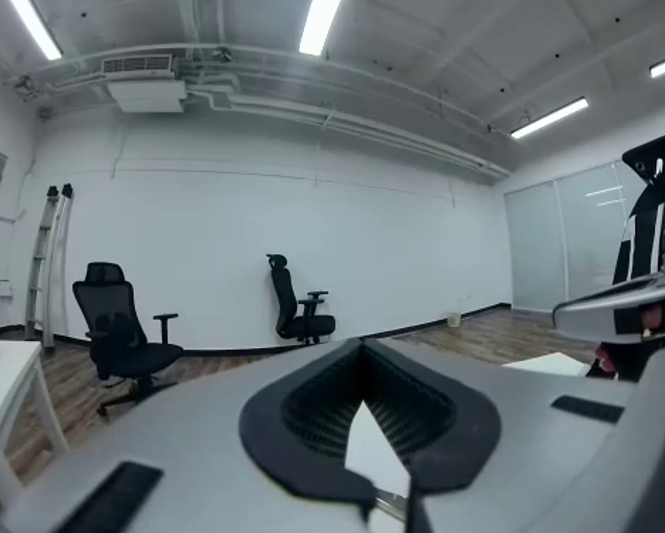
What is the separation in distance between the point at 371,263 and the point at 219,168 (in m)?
2.186

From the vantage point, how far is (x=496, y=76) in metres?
1.867

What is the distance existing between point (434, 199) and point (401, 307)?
5.976 ft

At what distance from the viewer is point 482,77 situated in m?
1.975

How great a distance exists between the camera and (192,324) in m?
2.127

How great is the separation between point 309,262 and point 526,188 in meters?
4.246

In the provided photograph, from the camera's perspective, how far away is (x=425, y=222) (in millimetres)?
3055

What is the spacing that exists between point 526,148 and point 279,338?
5.344 metres

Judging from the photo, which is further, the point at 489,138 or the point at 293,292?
the point at 489,138

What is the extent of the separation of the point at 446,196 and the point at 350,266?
2165 mm

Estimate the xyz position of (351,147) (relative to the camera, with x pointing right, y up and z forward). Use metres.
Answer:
(0.240, 1.664, 2.696)

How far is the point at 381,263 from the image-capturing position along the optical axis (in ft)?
9.236

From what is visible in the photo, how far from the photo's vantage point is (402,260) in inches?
114.94

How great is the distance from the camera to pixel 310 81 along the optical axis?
1.965 m

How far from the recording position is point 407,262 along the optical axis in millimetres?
2942

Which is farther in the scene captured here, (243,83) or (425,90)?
(425,90)

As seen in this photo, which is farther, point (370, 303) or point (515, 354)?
point (370, 303)

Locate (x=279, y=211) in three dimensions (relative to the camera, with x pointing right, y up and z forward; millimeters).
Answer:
(-625, 629, 2411)

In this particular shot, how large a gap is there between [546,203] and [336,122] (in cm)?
390.4

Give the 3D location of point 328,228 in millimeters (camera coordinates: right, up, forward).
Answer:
(-48, 468, 2596)

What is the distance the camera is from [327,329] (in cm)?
212.4
